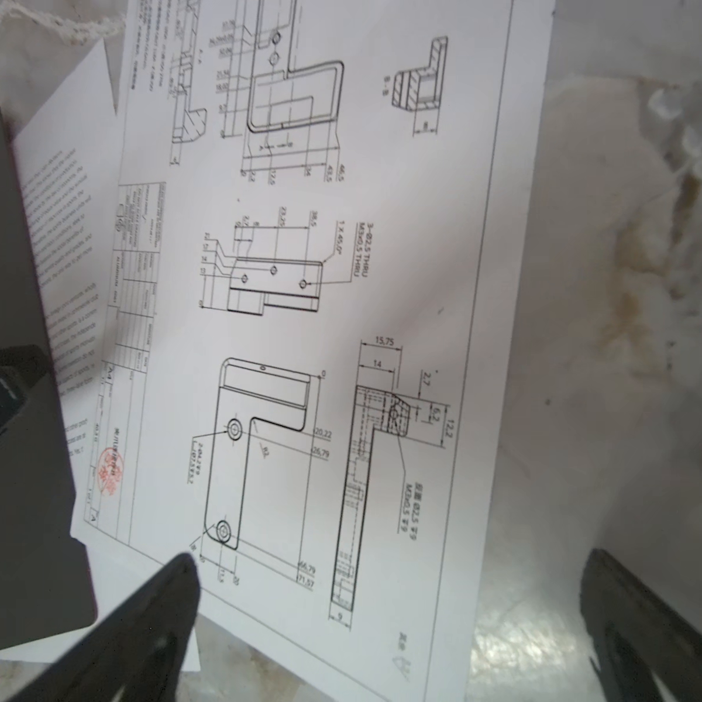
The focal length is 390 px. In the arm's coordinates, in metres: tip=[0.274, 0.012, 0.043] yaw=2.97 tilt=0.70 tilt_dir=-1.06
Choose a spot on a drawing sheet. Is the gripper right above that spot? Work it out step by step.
Drawing sheet: pixel (288, 442)
Spot straight below the gripper: (433, 528)
Error right in the picture ≈ -0.056 m
Error up in the picture ≈ 0.020 m
Picture right, in the arm's axes = (cos(yaw), sin(yaw)) = (cos(2.97), sin(2.97)) = (-0.985, 0.171)
Picture up, in the arm's axes = (-sin(yaw), cos(yaw)) = (-0.171, -0.985)
Move = error right · picture right + error up · picture up = -0.056 · (-0.985, 0.171) + 0.020 · (-0.171, -0.985) = (0.052, -0.029) m
New position = tip + move = (0.274, 0.012) + (0.052, -0.029) = (0.326, -0.017) m
Distance to move = √(0.052² + (-0.029)²) = 0.060 m
Lined up (within 0.02 m)? 0.060 ≥ 0.02, so no
